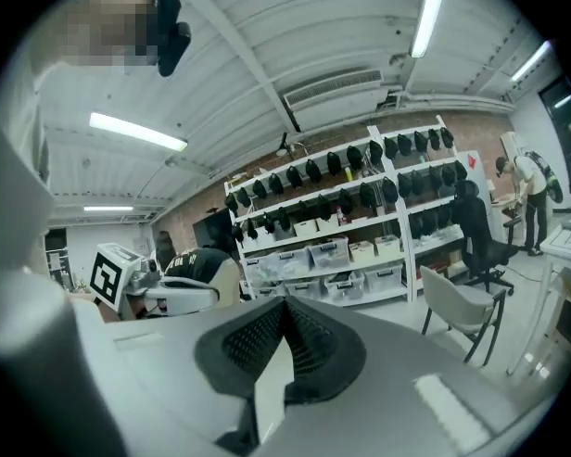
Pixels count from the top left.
[request] Let me know how far beyond point [374, 239] point [234, 174] sits along the viewing direction. Give it in feet.
[reply] about 2.8 feet
[request] Let me know how far beyond point [390, 123] point [169, 189] sits along the viewing direction. Give it in feet.
[reply] about 4.9 feet
[request] Let me know how far beyond point [387, 260] point [246, 205] sits along the viewing direction. Give it in feet.
[reply] about 1.7 feet
[request] If you measured straight from point [234, 174] to point [387, 260] with a ruler, what would you get? Give it in feet.
[reply] about 9.3 feet
[request] If you measured straight from point [169, 189] to point [206, 164] with a ruler, what would you get? Give it in feet.
[reply] about 5.0 feet
[request] In this picture, how far from the camera is point [206, 164]? Give it in feet.
[reply] about 8.5 feet
